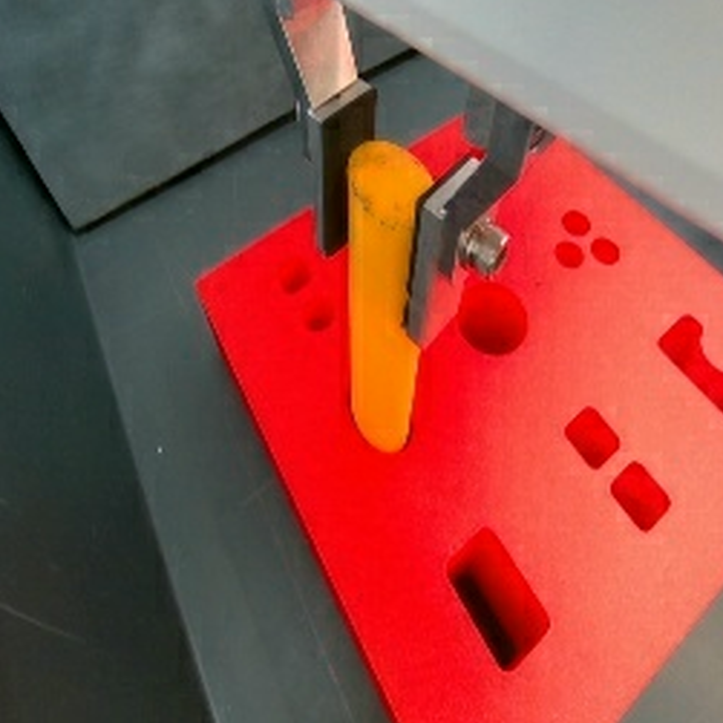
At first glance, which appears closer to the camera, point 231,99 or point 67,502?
point 67,502

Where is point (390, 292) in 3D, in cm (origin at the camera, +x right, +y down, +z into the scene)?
(0.9, -1.6, 13.8)

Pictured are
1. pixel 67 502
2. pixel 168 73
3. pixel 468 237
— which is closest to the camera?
pixel 468 237

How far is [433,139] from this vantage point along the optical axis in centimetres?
29.1

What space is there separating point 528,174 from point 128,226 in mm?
286

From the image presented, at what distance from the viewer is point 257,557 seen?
227 mm

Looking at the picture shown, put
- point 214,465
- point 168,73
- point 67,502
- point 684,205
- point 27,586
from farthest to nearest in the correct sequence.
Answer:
1. point 168,73
2. point 214,465
3. point 67,502
4. point 27,586
5. point 684,205

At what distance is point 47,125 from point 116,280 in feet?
0.322

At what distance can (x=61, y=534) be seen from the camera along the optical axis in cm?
17.8

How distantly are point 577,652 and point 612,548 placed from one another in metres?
0.035

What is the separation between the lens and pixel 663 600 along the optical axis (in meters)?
0.168

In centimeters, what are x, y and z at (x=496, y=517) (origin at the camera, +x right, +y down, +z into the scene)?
(5.5, 4.8, 18.4)

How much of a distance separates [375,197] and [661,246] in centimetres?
19.6

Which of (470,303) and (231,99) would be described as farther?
(231,99)

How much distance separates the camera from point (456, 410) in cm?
20.5

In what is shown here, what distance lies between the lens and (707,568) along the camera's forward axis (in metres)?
0.172

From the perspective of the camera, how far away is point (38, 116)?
0.313 meters

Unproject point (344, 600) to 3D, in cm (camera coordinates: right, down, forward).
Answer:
(-0.7, 6.9, 17.3)

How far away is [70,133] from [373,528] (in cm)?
31.0

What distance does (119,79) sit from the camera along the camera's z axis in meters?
0.329

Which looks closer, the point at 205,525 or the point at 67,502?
the point at 67,502

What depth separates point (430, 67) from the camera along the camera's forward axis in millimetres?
413

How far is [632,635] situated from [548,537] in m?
0.036
